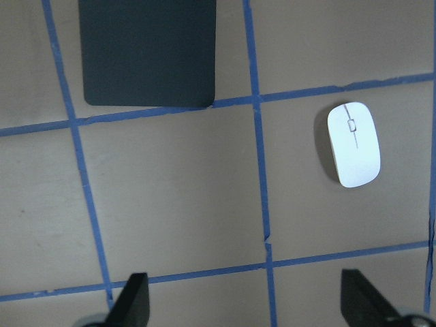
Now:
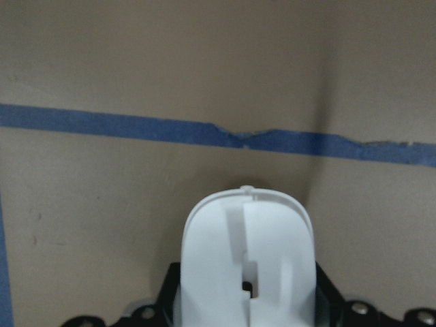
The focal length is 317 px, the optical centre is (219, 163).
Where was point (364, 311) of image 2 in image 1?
on the gripper
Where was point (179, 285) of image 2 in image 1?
on the gripper
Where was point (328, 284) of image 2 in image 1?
on the gripper
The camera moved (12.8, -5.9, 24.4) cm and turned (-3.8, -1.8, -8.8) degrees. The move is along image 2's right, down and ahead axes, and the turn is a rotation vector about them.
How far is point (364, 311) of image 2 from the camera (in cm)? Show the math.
Same point in image 1: it moves with the camera, so can't triangulate
Depth by eye ≈ 10.7 cm
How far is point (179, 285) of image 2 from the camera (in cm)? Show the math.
Same point in image 1: it moves with the camera, so can't triangulate
Depth by eye ≈ 13.6 cm
